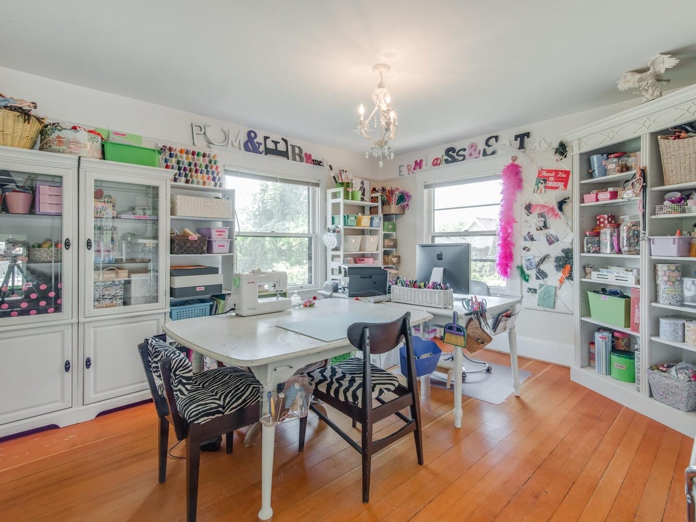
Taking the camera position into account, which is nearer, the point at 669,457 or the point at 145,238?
the point at 669,457

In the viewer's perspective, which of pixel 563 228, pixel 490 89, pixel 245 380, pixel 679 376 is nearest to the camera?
pixel 245 380

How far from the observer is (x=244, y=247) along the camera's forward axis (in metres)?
3.75

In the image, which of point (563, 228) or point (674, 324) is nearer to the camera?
point (674, 324)

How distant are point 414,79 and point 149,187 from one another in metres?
2.20

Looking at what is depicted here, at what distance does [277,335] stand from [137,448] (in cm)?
123

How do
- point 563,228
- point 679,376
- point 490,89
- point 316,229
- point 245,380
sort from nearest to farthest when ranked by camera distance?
point 245,380 < point 679,376 < point 490,89 < point 563,228 < point 316,229

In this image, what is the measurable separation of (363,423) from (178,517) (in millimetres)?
897

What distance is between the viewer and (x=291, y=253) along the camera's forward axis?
4.21 meters

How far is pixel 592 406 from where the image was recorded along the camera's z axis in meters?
2.65

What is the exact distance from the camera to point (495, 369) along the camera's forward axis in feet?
11.2

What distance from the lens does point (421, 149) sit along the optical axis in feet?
15.0

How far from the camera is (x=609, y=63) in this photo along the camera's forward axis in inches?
96.0

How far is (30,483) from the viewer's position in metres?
1.79

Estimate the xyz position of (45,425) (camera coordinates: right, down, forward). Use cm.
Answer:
(-197, 107, 231)

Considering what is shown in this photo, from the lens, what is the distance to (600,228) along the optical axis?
9.81 feet

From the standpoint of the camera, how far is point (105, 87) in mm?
2775

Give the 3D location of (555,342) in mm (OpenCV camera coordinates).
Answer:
(2112, 825, 3605)

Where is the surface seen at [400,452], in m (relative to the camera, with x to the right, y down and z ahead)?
(0.30, 1.11, 2.05)

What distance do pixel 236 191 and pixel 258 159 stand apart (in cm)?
46

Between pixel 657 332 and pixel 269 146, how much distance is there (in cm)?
381

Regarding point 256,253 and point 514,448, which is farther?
point 256,253

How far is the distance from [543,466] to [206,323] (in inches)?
78.5
